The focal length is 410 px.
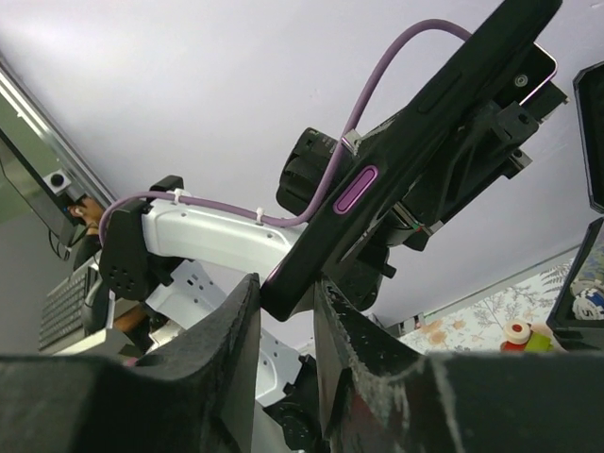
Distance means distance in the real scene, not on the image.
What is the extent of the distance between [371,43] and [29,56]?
613mm

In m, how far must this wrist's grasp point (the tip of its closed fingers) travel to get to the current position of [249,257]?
0.247

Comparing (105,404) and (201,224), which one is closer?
(105,404)

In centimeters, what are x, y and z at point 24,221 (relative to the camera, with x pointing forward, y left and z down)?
(221.3, 155.0, -2.9)

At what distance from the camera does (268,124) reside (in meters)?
0.707

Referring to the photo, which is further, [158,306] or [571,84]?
[571,84]

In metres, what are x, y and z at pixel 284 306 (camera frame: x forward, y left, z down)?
(0.145, 0.006, 0.028)

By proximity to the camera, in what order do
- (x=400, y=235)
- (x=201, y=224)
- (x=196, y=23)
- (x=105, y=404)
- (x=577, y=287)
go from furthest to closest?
(x=196, y=23)
(x=577, y=287)
(x=201, y=224)
(x=400, y=235)
(x=105, y=404)

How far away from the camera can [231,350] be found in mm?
80

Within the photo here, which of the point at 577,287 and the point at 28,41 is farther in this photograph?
the point at 28,41

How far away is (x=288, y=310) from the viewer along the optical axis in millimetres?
145

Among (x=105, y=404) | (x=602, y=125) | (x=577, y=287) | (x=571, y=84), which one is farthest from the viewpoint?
(x=571, y=84)

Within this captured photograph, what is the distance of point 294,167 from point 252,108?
1.344 feet

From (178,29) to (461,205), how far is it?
1.978ft

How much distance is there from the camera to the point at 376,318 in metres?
0.825

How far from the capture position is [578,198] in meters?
0.669

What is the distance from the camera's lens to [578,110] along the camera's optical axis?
0.585 m

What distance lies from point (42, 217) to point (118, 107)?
0.870ft

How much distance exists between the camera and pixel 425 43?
62.2 centimetres

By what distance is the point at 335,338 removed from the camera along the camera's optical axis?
3.48 inches

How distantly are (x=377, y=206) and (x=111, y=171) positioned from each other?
77.2 cm

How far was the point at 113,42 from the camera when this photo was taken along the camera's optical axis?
2.277 feet

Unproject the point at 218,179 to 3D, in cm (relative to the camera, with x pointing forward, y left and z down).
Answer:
(76.1, 15.6, -8.7)

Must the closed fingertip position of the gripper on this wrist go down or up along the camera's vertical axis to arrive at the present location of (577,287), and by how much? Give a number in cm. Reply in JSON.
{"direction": "down", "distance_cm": 4.8}

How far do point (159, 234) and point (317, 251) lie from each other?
1.023ft

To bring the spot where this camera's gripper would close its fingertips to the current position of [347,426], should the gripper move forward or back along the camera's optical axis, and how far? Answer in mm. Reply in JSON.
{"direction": "back", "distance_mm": 85}

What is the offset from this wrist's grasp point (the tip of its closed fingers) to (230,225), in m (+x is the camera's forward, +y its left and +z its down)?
(0.243, 0.063, -0.021)
